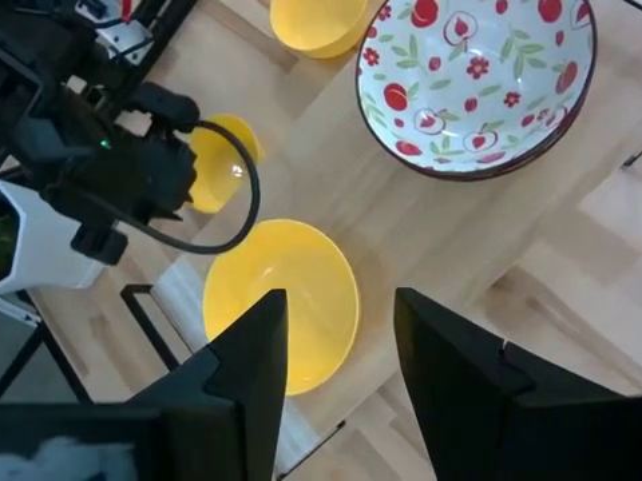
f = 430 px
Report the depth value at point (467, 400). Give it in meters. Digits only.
0.076
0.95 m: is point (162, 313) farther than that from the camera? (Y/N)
N
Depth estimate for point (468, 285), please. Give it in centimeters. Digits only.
29.5
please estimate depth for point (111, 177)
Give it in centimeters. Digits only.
32.6
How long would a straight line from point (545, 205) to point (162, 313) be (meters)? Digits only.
0.317
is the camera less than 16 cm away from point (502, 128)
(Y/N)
N
